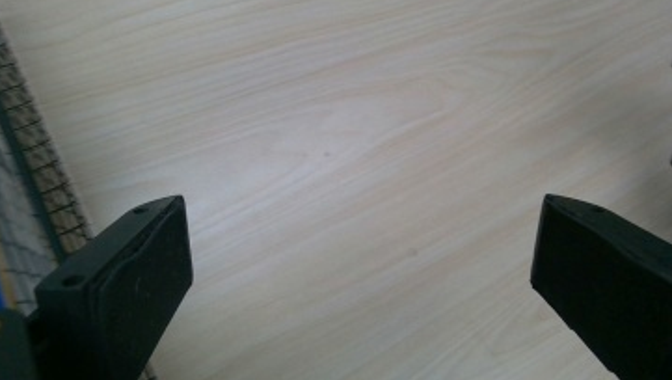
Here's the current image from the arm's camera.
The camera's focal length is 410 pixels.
**What's the depth of the surface at (228, 97) in this frame? (in cm)**
25.7

**The surface at (194, 215) and the surface at (101, 244): which of them is farther from the lens?**
surface at (194, 215)

**Could you check if the surface at (278, 217) is closer to the camera than 10 cm? (yes/no)**
No.

**What's the z-distance of the surface at (570, 36) from the camera? (in cm)**
35.8

**How far does the camera sit from the surface at (280, 168)? (in cm)**
25.5

**Along the viewing direction, how far away is the surface at (192, 343)? (in cm)**
21.7

**Can you estimate how far the surface at (194, 215) is from the surface at (192, 343)? (in cm)**
7.1

